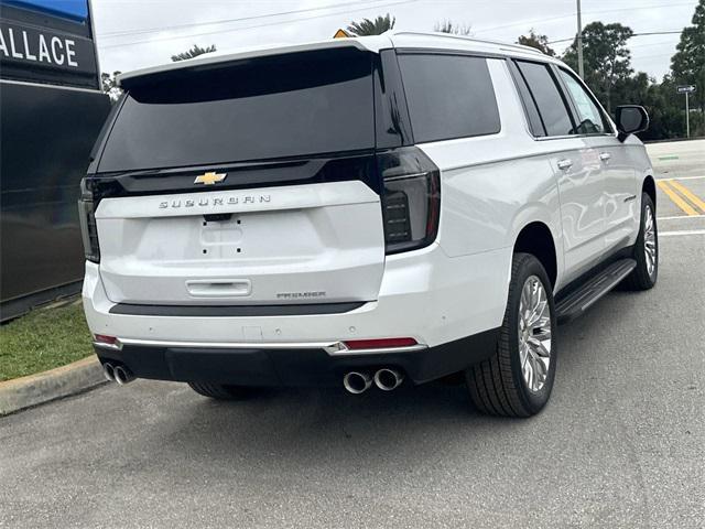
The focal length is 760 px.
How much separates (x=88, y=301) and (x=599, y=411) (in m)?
2.74

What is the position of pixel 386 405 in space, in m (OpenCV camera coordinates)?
(0.20, 0.82, 4.45)

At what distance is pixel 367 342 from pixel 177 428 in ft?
5.74

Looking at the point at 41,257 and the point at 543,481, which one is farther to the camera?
the point at 41,257

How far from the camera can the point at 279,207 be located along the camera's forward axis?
10.7ft

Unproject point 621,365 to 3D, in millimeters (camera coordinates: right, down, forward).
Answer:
(1710, 640, 4840)

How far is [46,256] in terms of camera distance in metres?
7.60

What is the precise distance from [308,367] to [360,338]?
0.90ft

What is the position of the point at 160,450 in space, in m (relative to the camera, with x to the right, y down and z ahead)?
(-1.04, 1.00, 4.12)

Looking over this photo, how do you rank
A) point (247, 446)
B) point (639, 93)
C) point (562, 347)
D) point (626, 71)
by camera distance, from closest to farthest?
point (247, 446) → point (562, 347) → point (639, 93) → point (626, 71)

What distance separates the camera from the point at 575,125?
5219mm

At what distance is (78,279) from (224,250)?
526cm

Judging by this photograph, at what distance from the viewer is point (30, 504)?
11.8ft

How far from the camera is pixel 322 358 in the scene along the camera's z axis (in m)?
3.25

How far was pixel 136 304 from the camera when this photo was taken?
12.1 ft

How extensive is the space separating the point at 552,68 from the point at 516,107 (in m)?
1.20

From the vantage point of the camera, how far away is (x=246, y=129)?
343 cm

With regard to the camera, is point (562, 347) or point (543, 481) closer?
point (543, 481)

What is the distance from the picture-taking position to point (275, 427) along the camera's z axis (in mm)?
4281

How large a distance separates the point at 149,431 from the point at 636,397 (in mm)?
2778

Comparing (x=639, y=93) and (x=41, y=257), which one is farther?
(x=639, y=93)

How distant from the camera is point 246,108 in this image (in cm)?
348

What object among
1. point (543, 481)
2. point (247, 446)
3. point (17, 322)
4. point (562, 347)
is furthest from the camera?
point (17, 322)
